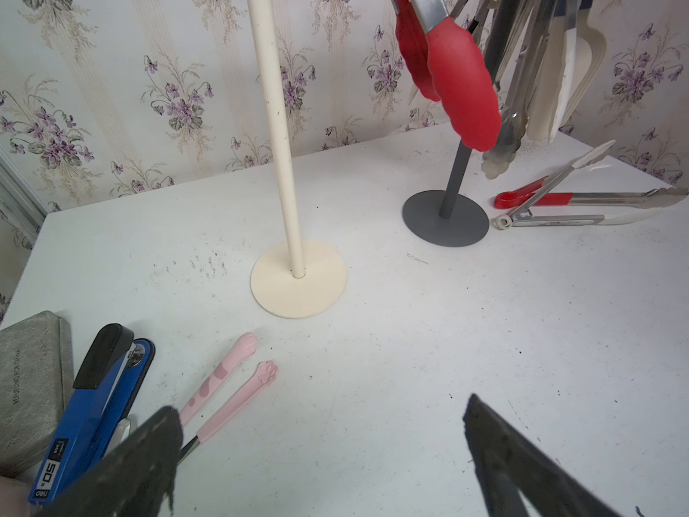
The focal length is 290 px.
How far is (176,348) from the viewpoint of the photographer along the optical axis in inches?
13.53

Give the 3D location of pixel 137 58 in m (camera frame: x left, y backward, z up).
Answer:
(0.343, -0.450, 0.310)

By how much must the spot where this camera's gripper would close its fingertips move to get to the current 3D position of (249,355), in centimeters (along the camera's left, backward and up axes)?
(9.7, -21.2, -4.9)

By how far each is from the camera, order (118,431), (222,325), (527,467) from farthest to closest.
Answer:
1. (222,325)
2. (118,431)
3. (527,467)

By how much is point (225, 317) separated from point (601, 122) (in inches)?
36.44

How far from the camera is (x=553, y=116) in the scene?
301 millimetres

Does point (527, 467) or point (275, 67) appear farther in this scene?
point (275, 67)

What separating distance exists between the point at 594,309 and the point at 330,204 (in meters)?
0.40

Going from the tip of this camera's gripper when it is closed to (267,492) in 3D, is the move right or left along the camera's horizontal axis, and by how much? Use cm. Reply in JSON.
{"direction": "left", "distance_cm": 6.3}

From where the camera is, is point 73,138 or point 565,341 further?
point 73,138

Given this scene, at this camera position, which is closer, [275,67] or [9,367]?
[275,67]

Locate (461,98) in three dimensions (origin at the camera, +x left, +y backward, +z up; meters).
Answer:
(-0.068, -0.174, 0.088)

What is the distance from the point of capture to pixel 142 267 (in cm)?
42.6

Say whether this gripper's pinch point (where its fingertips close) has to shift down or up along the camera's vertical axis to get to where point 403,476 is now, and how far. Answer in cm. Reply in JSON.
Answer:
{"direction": "down", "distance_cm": 13.7}

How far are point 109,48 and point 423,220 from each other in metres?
0.57

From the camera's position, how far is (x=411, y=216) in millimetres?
507

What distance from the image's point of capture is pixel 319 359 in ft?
1.12

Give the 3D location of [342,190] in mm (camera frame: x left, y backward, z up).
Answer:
(5, -563, 124)

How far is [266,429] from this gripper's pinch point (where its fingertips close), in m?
0.24

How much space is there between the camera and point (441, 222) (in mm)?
496

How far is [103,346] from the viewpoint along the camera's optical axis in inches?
11.19

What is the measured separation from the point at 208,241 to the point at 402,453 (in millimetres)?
391

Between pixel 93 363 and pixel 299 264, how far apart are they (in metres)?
0.24

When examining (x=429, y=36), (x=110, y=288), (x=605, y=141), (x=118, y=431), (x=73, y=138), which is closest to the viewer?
(x=429, y=36)

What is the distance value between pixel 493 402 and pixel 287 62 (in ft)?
2.04

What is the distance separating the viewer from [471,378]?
33.3cm

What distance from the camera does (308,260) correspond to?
43.8cm
